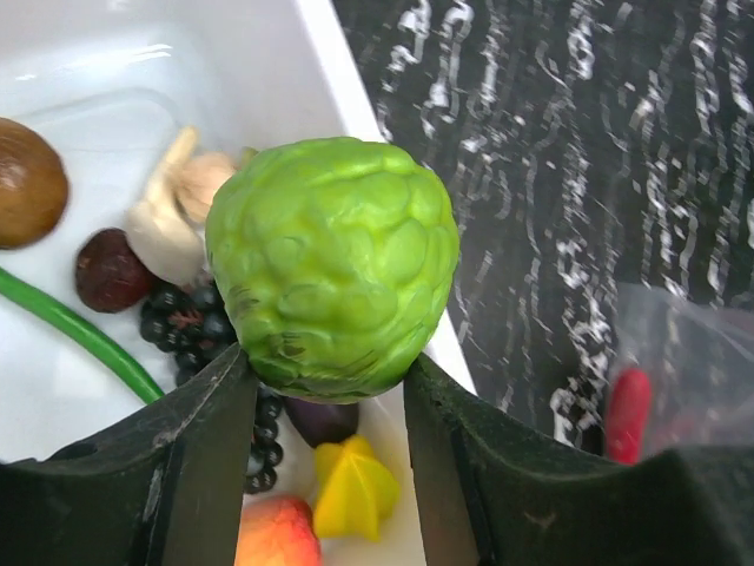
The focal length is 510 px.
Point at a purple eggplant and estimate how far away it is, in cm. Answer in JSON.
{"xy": [325, 423], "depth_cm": 32.1}
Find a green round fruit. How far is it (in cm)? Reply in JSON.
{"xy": [332, 236], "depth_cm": 11.0}
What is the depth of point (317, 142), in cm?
12.5
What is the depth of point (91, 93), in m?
0.325
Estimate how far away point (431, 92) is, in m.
0.409
